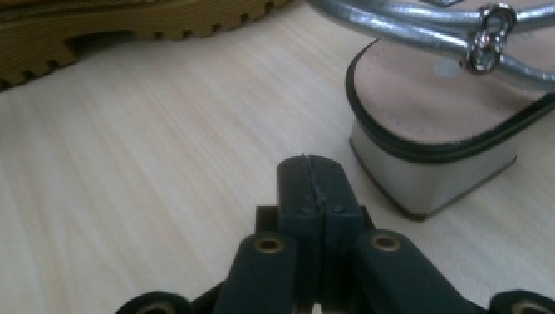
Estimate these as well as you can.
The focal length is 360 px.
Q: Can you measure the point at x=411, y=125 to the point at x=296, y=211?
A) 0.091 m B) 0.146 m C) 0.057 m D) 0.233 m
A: C)
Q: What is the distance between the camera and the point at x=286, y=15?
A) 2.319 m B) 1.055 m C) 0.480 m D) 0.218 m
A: D)
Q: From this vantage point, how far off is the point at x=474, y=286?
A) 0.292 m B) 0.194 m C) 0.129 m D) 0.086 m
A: C)
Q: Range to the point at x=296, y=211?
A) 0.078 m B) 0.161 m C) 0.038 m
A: A)
